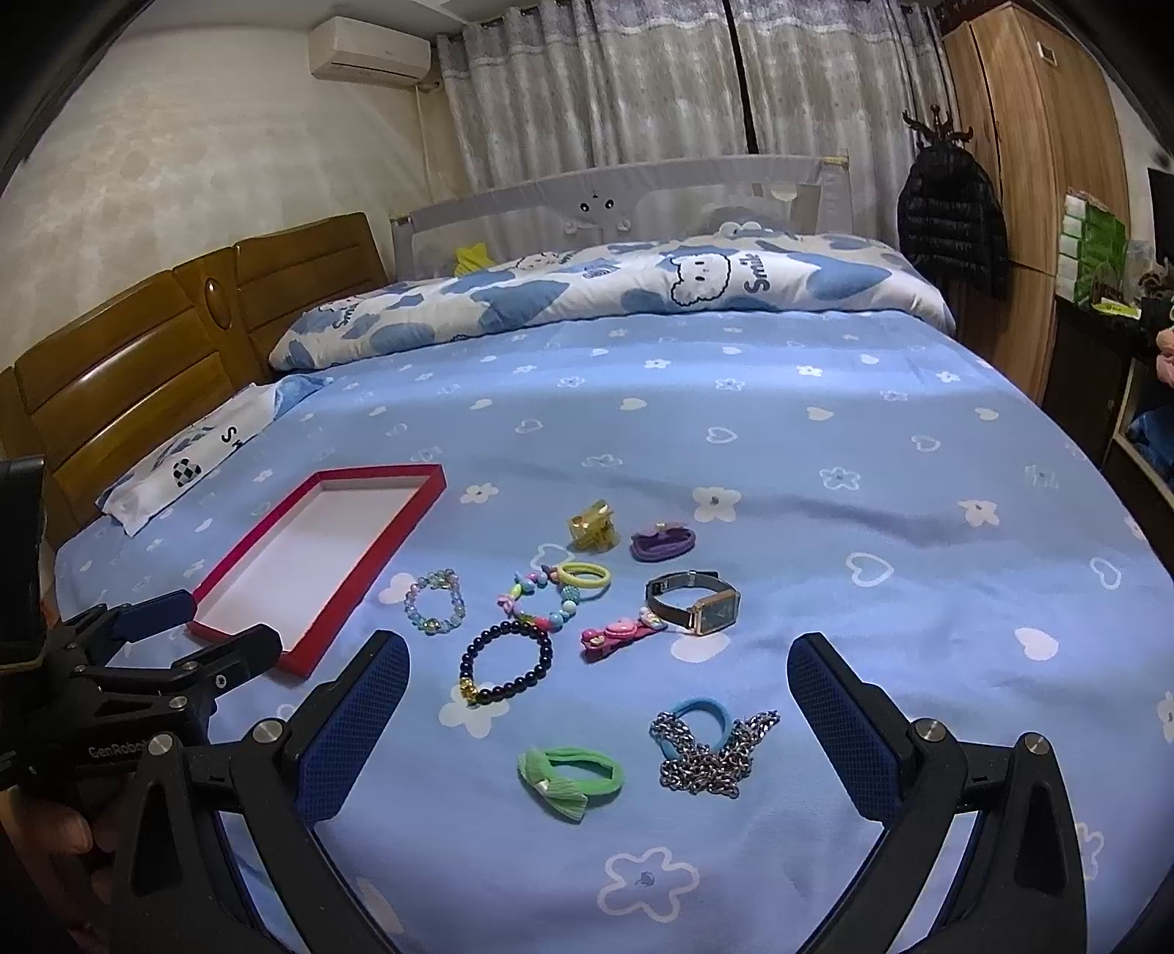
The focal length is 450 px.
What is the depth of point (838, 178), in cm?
111.4
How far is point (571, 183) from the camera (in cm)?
139.7
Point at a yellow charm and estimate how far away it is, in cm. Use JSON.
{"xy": [593, 531], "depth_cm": 36.8}
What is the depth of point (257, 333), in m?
1.152
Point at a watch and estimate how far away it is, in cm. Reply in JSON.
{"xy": [711, 614], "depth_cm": 27.3}
